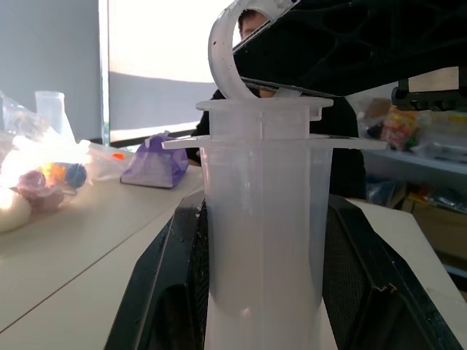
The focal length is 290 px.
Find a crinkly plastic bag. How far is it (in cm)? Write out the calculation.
Pixel: (156, 167)
Edge pixels: (136, 152), (180, 179)
Size in pixels = sqrt((180 - 136)**2 + (179 - 152)**2) = 52 px
Real size ~ 9.7 cm
Distance from the camera = focal length * real size / size in pixels = 290 * 9.7 / 52 = 54.1 cm
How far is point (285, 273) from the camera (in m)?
0.080
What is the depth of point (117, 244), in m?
0.352
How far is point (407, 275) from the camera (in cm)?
6.1
